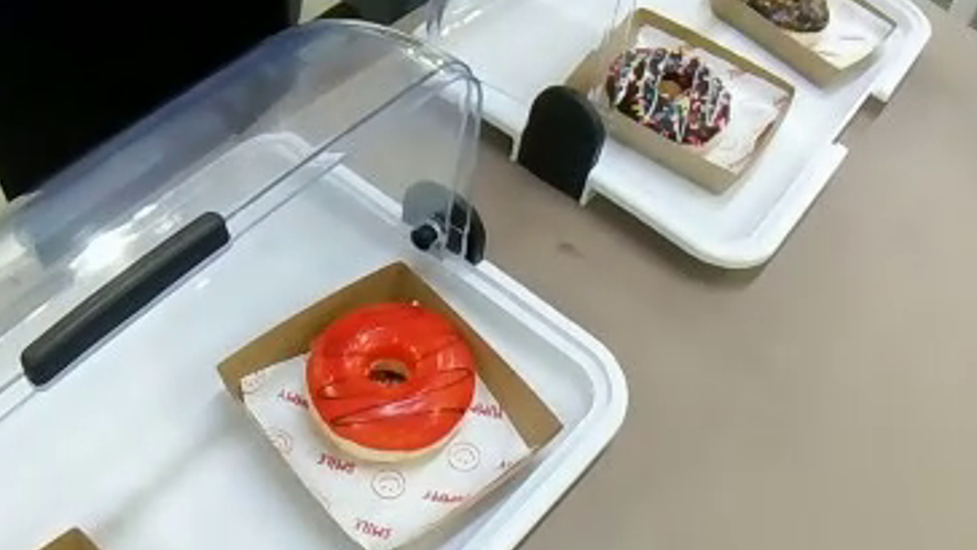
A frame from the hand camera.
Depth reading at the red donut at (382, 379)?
Looks like 20.6 inches.
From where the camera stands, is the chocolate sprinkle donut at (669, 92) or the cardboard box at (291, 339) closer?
It's the cardboard box.
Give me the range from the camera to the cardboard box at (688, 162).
24.6 inches.
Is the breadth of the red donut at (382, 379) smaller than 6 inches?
yes
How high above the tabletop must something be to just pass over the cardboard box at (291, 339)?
Its top is 1.4 inches up.
